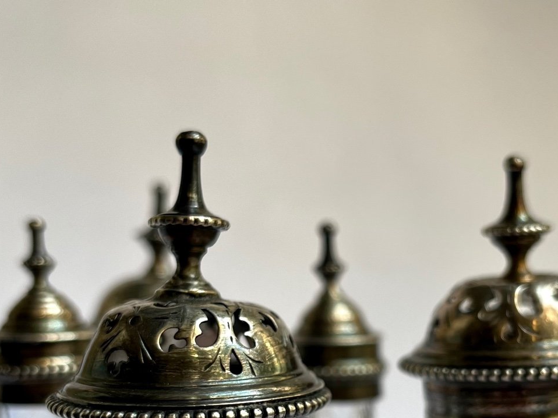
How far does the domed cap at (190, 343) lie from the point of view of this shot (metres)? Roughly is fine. approximately 0.18 m
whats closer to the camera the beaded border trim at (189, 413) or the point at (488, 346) the beaded border trim at (189, 413)
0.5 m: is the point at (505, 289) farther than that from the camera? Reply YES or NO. NO
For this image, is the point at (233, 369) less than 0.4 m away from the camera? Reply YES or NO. YES
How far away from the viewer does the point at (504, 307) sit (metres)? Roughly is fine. approximately 0.21 m
